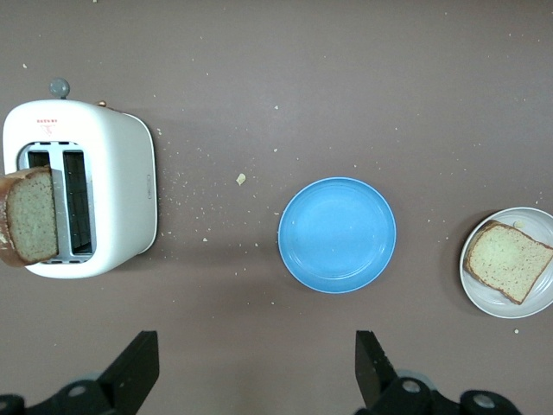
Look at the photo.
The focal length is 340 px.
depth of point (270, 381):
0.618 m.
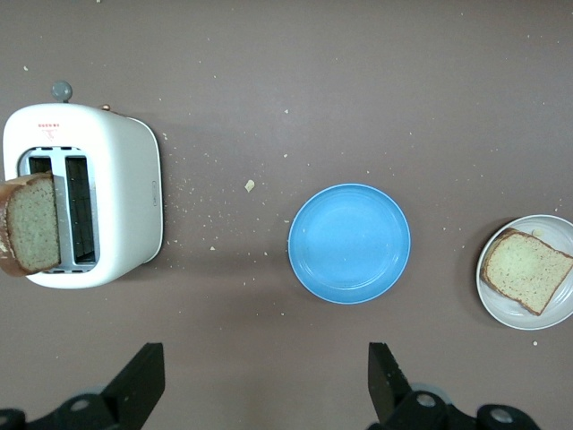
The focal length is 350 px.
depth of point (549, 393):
0.629 m.
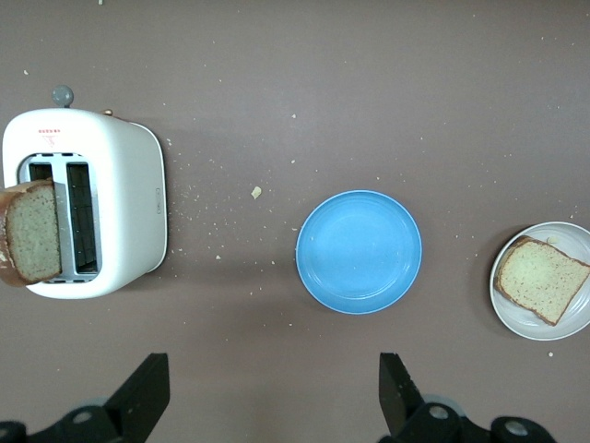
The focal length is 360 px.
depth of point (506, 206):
0.582 m.
